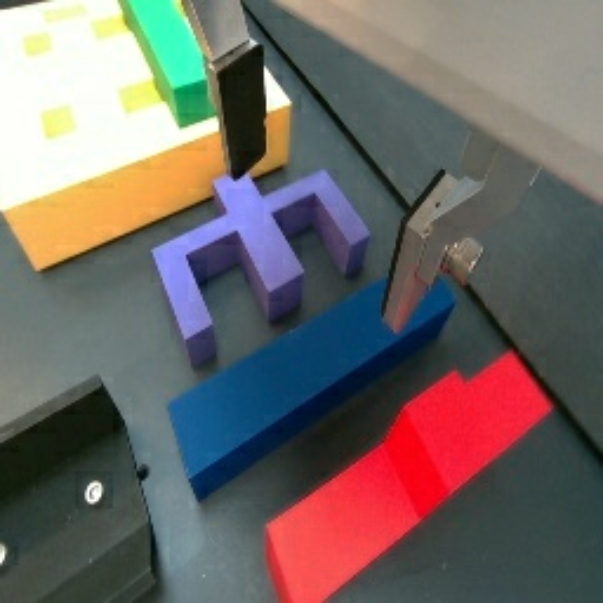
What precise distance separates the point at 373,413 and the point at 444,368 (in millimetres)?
65

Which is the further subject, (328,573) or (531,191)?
(531,191)

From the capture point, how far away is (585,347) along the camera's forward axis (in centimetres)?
25.9

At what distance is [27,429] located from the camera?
190 millimetres

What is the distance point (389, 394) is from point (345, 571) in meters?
0.13

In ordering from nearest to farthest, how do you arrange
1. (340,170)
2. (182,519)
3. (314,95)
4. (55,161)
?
(182,519) < (55,161) < (340,170) < (314,95)

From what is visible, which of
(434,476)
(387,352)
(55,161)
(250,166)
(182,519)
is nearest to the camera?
(434,476)

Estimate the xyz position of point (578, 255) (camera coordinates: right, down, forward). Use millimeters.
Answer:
(206, -25, 265)

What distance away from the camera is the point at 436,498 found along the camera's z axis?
0.15 metres

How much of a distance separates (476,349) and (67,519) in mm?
295

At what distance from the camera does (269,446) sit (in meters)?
0.23

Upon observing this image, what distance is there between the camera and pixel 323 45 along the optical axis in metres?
0.42

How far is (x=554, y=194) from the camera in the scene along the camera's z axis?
275mm

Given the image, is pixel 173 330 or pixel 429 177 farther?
pixel 429 177

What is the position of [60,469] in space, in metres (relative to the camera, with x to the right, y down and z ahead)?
(-0.142, 0.077, 0.220)

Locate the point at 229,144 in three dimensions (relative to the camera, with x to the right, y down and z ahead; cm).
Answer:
(-2.7, -4.9, 15.3)

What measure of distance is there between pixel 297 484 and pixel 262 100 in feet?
0.56

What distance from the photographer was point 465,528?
22.9 cm

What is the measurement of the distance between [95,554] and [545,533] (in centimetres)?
27.2

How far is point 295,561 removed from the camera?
154 millimetres

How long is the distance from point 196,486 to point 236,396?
4.3cm

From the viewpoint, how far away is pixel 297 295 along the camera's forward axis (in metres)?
0.29
